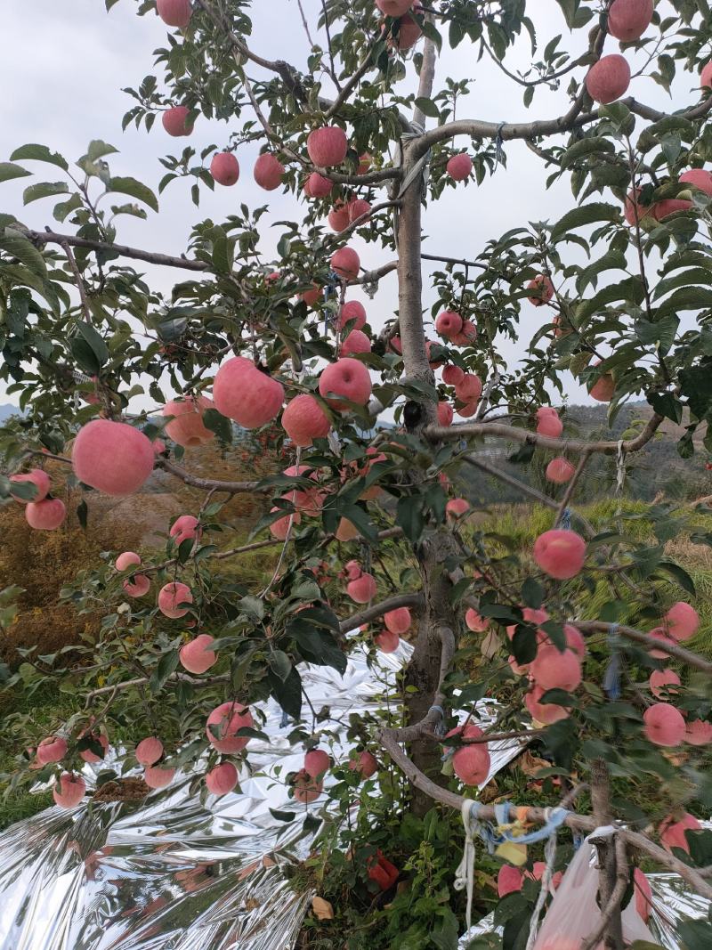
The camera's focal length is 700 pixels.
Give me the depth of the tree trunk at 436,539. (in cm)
Approximately 138 centimeters
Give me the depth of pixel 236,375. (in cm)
Approximately 87 centimeters
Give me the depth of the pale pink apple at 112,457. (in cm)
Approximately 82 centimeters
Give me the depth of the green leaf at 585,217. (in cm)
Approximately 89 centimeters
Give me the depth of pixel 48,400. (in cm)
Approximately 131 centimeters
